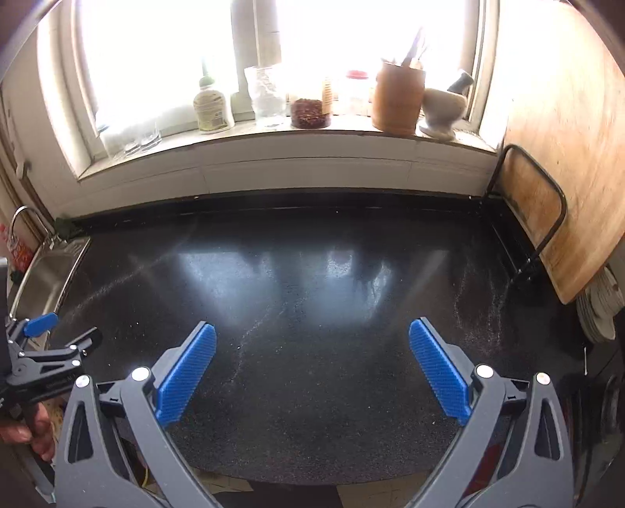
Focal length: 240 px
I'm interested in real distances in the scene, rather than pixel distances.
| range point (447, 69) to point (137, 269) | 32.7 inches |
| camera range to point (183, 266) | 16.8 inches |
| depth excess of point (506, 167) over point (438, 385) | 12.7 inches |
| est. distance point (183, 266) to point (438, 385) | 18.5 inches |
| point (469, 142) distance from viewpoint | 16.5 inches |
| point (447, 69) depth estimate | 14.2 inches |
| dist point (506, 167) to point (469, 142) | 4.4 inches |
| distance from camera to point (335, 309) | 14.2 inches |
